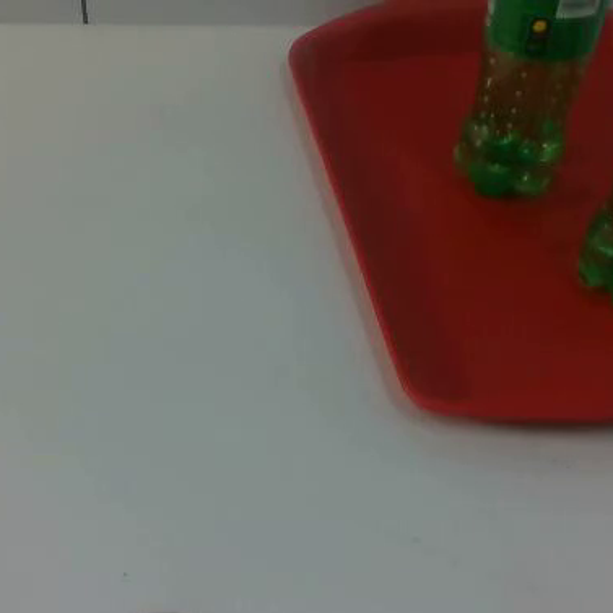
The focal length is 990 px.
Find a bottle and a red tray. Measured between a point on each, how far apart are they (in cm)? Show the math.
Bottle: pixel (537, 47), depth ≈ 52.2 cm
Red tray: pixel (495, 332), depth ≈ 53.9 cm
Gap across the image ≈ 14.7 cm
Depth gap = 53.9 − 52.2 = 1.7 cm
Straight-line distance = √(gap across the image² + depth gap²) = √(14.7² + 1.7²) = 14.8 cm
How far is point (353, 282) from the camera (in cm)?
56.5
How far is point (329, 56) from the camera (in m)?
0.69
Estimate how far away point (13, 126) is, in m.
0.66
